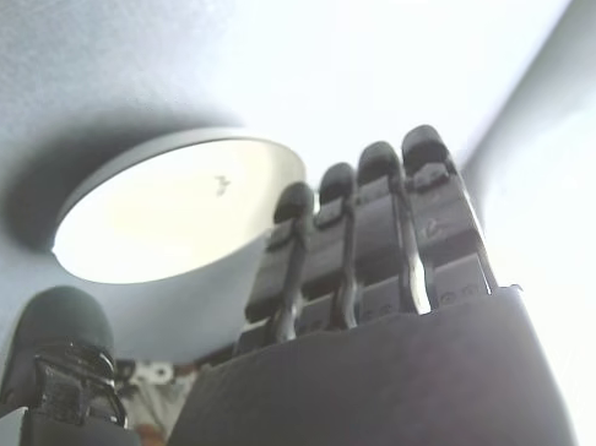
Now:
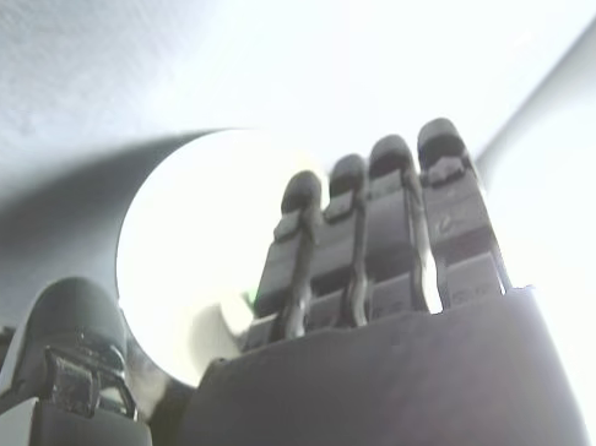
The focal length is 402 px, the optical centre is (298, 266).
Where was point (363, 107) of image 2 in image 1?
[348, 121]
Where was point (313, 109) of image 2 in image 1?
[300, 127]
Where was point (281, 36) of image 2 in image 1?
[263, 64]
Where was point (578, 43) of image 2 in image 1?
[549, 44]
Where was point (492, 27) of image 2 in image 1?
[461, 38]
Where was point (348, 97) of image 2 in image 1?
[333, 113]
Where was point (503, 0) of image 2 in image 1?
[467, 13]
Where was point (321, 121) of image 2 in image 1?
[310, 138]
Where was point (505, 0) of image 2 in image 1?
[469, 12]
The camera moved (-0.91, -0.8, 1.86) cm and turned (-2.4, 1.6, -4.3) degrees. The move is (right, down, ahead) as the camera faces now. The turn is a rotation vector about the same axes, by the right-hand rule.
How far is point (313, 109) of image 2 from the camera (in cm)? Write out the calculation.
Match in image 1: (300, 127)
Lens distortion: small
Corrected for the turn = (300, 127) rotated by (2.4, -1.6, 4.3) degrees = (300, 108)
Parallax in x = 300 − 313 = -13 px
Pixels from centre = 300 − 298 = 2 px
Depth = (focal length × move right − pixels from centre × move ahead) / parallax = (402 × (-0.91) − 2 × 1.86) / (-13) = (-365.82 − 3.72) / (-13) = -369.54 / (-13) = 28.4 cm
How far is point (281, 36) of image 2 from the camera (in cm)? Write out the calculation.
Match in image 1: (263, 64)
Lens distortion: small
Corrected for the turn = (263, 64) rotated by (2.4, -1.6, 4.3) degrees = (267, 39)
Parallax in x = 267 − 281 = -14 px
Pixels from centre = 267 − 298 = -31 px
Depth = (focal length × move right − pixels from centre × move ahead) / parallax = (402 × (-0.91) − (-31) × 1.86) / (-14) = (-365.82 − (-57.66)) / (-14) = -308.16 / (-14) = 22.0 cm
